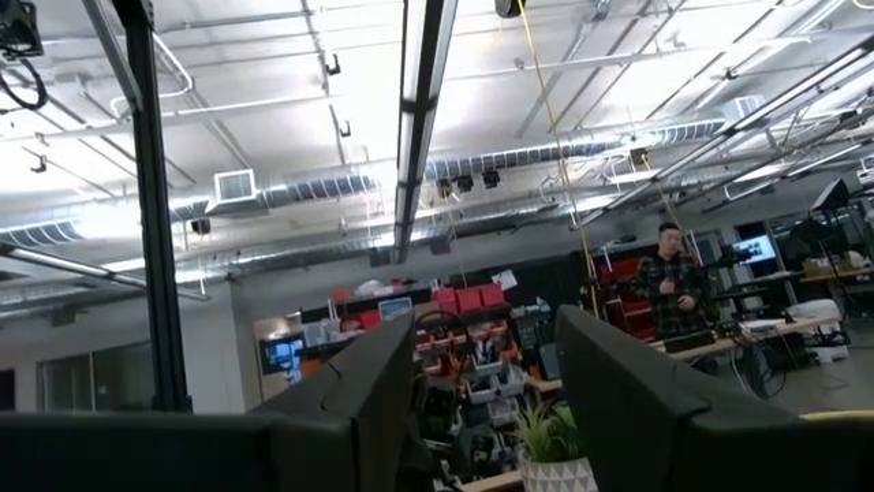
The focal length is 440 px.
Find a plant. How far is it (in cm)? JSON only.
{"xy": [548, 435], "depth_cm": 57.5}
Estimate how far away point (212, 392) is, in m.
4.662
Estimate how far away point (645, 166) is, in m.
4.864
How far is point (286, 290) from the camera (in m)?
5.007
